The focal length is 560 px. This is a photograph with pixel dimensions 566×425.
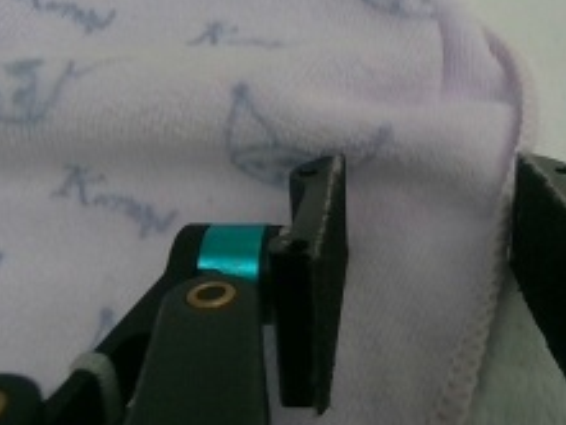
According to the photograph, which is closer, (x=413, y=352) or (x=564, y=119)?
(x=413, y=352)

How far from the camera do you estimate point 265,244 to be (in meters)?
0.08

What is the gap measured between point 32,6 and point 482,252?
10.4cm

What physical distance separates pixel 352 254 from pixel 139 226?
0.04 metres

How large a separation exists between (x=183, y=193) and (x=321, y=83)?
3.2 cm

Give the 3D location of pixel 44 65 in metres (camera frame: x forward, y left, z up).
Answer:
(0.108, 0.043, 0.027)

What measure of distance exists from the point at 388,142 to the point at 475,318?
33mm

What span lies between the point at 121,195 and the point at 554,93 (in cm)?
9.5

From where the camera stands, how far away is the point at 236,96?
10.0 centimetres

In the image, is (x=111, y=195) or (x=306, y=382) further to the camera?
(x=111, y=195)

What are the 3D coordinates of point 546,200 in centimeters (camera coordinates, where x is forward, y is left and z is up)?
(7.6, -3.8, 0.2)

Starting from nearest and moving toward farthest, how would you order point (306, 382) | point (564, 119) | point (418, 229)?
point (306, 382) → point (418, 229) → point (564, 119)

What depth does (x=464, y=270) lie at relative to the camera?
89 mm

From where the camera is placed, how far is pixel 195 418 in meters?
0.05

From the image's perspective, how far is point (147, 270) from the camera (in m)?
0.10

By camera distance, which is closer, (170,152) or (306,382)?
(306,382)

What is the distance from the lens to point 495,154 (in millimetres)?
94

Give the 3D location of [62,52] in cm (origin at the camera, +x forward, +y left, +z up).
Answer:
(11.5, 4.2, 3.1)

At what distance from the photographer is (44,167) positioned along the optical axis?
0.352ft

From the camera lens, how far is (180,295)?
0.228ft

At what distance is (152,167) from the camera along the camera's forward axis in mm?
105

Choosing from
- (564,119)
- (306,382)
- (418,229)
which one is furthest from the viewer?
(564,119)
